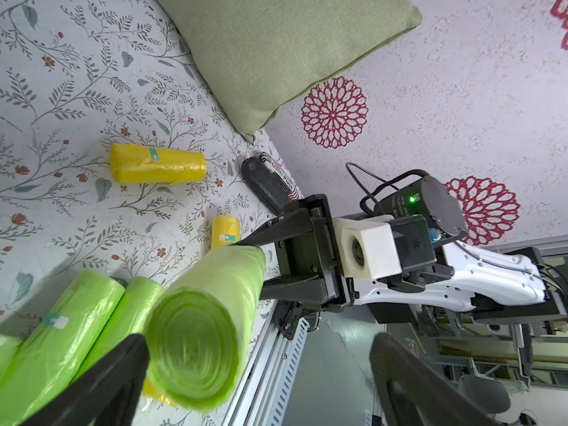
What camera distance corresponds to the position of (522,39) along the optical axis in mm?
458

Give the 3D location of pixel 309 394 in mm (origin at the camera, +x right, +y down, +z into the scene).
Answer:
(50, 361, 514)

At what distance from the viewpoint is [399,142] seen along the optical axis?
0.614 metres

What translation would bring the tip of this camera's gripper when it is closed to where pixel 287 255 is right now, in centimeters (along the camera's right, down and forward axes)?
(0.9, -1.2, 13.3)

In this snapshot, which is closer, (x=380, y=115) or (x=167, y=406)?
(x=167, y=406)

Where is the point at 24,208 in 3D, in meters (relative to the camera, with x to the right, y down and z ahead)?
(-0.280, -0.004, 0.233)

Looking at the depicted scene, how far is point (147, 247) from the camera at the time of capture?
32.5cm

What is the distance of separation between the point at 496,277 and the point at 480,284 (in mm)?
22

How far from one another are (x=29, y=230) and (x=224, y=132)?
356 mm

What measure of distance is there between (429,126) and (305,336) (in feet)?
1.738

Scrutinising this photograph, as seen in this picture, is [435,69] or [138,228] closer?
[138,228]

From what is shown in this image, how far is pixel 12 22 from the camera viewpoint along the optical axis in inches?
10.21

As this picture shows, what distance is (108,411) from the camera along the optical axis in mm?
74

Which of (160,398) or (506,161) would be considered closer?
(160,398)

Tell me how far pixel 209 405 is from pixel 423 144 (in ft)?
2.181

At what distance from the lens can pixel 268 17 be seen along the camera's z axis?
415 millimetres

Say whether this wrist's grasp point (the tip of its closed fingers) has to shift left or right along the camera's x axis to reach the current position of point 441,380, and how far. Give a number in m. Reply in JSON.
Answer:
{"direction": "right", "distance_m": 0.051}

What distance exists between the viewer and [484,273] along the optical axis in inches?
12.74

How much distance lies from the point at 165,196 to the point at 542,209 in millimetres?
808

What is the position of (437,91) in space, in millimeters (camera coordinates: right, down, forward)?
(325, -243, 534)

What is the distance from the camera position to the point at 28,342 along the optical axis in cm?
19.8

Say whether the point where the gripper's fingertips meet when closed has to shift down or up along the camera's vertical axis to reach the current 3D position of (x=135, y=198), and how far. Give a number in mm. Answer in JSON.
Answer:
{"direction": "up", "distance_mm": 69}

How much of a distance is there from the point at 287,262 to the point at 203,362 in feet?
0.497

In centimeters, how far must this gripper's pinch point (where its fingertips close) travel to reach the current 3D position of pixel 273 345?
41.7

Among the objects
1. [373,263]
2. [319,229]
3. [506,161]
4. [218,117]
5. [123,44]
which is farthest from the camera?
[506,161]

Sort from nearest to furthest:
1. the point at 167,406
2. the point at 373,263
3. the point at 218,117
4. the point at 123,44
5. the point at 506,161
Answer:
1. the point at 373,263
2. the point at 167,406
3. the point at 123,44
4. the point at 218,117
5. the point at 506,161

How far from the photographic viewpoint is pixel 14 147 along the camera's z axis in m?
0.237
